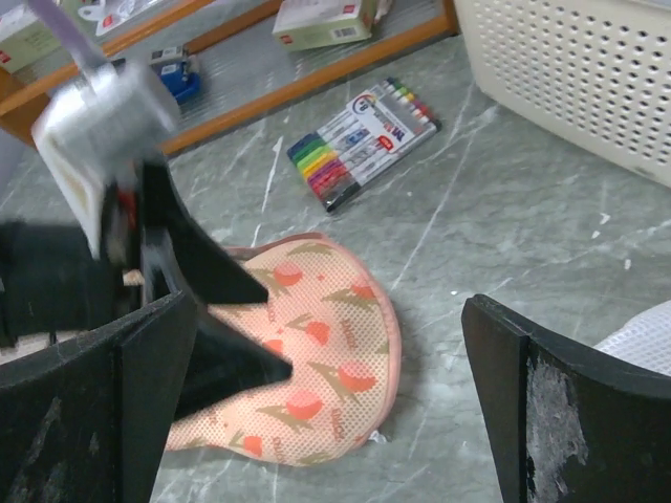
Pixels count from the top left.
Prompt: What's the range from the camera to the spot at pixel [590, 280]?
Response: 33.5 centimeters

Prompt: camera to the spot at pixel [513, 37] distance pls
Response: 32.6 centimeters

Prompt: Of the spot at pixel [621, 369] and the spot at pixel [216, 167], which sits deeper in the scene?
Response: the spot at pixel [216, 167]

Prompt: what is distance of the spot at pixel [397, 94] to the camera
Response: 47.1 centimeters

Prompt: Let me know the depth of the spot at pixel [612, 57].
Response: 26.9 centimeters

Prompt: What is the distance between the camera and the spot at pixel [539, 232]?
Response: 36.6 centimeters

